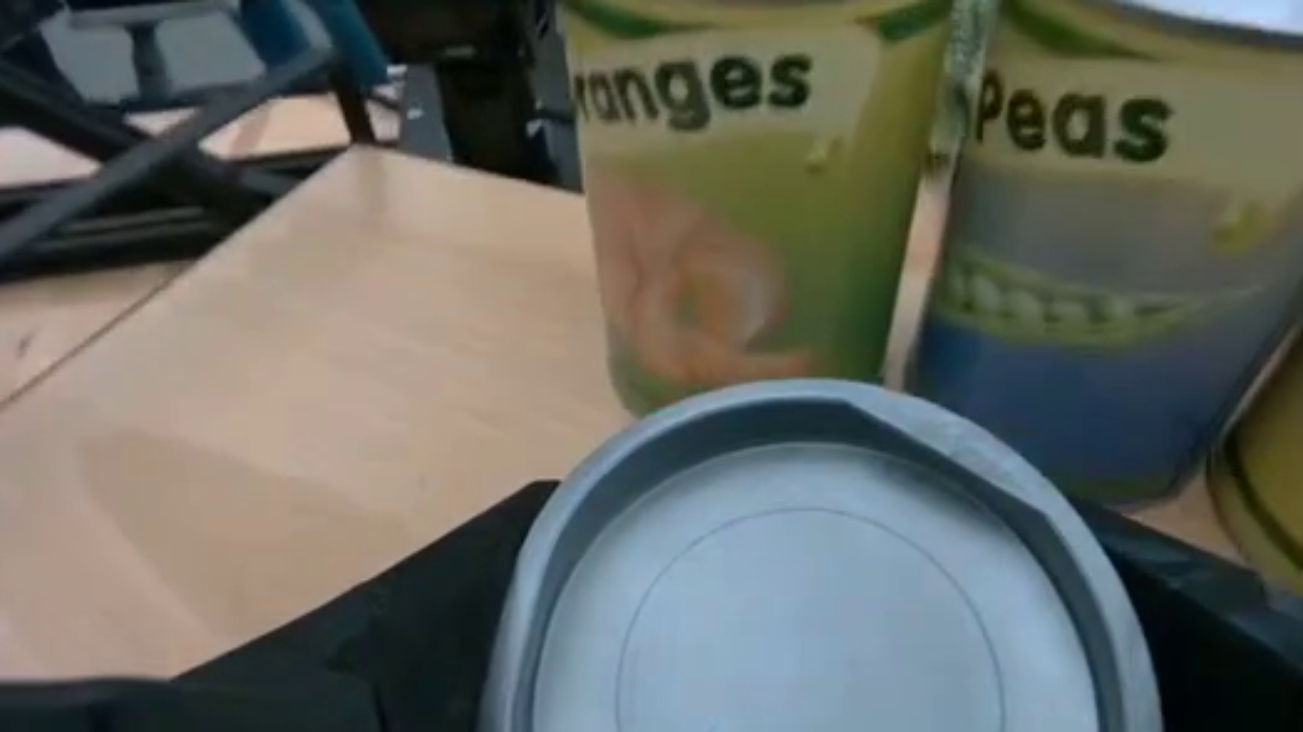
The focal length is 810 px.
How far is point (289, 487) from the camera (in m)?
0.17
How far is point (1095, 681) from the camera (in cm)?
7.5
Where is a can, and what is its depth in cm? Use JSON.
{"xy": [817, 596], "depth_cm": 7.9}
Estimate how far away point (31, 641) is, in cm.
14.7
